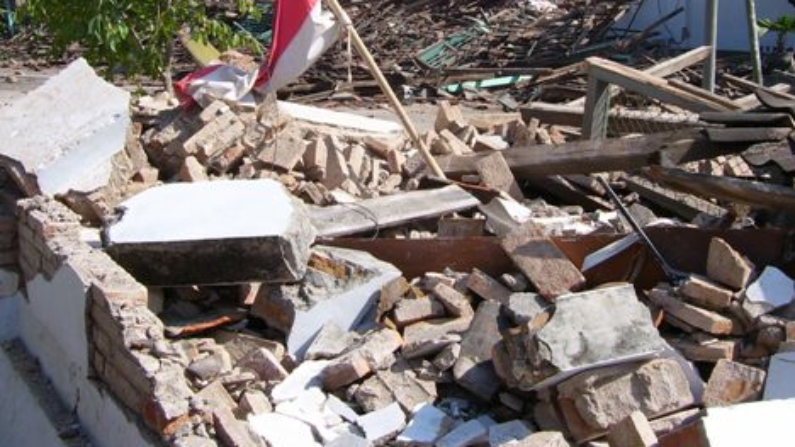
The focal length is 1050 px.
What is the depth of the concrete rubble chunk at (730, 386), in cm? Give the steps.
Edges: (706, 383), (764, 383)
Actual span ≈ 21.8 cm
Span in the image = 764 - 706 = 58 px
Distance = focal length · actual span / span in the image = 1050 · 21.8 / 58 = 394.7 cm
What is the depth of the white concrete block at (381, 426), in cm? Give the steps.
Edges: (362, 432), (406, 414)
Actual span ≈ 18.4 cm
Span in the image = √((406 - 362)² + (432 - 414)²) = 48 px
Distance = focal length · actual span / span in the image = 1050 · 18.4 / 48 = 402.5 cm
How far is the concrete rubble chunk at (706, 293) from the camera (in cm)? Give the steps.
Edges: (681, 283), (731, 305)
Actual span ≈ 23.9 cm
Span in the image = √((731 - 681)² + (305 - 283)²) = 55 px
Distance = focal length · actual span / span in the image = 1050 · 23.9 / 55 = 456.3 cm
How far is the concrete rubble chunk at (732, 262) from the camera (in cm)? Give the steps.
Edges: (708, 244), (753, 279)
Actual span ≈ 25.0 cm
Span in the image = √((753 - 708)² + (279 - 244)²) = 57 px
Distance = focal length · actual span / span in the image = 1050 · 25.0 / 57 = 460.5 cm
